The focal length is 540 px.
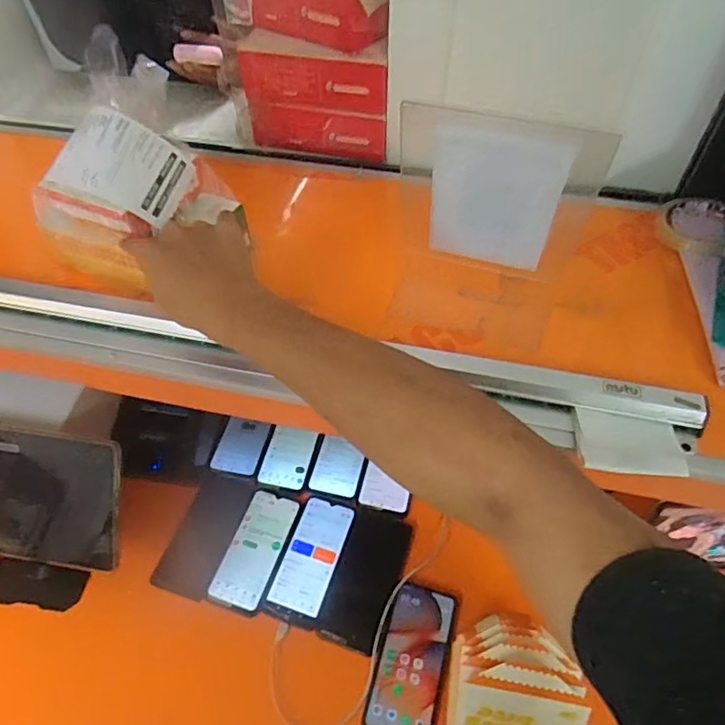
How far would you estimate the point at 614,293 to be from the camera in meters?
0.55

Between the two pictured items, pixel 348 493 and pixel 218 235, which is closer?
pixel 218 235

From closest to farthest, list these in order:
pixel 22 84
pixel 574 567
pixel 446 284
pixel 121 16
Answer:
pixel 574 567
pixel 446 284
pixel 121 16
pixel 22 84

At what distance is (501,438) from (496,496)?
0.04 meters

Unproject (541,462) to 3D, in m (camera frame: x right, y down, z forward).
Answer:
(0.106, 0.059, 0.321)

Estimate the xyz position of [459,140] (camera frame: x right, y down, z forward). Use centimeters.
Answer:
(7.1, -16.3, 39.6)

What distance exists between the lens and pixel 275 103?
0.67m

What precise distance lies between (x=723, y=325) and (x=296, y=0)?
1.846ft

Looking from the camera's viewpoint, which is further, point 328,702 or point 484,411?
point 328,702

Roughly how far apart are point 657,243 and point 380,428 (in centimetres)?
43.4

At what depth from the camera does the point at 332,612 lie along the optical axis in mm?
689

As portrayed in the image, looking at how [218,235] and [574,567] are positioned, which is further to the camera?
[218,235]

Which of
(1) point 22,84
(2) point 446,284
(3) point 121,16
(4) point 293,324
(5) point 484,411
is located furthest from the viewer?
(1) point 22,84

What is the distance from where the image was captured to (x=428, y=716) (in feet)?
2.02

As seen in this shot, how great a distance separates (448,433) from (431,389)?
33mm

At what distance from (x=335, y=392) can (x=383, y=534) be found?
426 millimetres

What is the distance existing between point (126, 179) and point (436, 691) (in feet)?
2.09

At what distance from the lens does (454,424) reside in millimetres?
340

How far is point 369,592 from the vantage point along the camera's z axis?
699mm

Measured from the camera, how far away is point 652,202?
63.3 cm

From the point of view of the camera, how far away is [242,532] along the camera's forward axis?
0.75 m

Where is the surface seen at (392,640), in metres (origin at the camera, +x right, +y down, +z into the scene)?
(0.037, 0.340, 0.663)

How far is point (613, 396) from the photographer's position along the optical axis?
0.45m
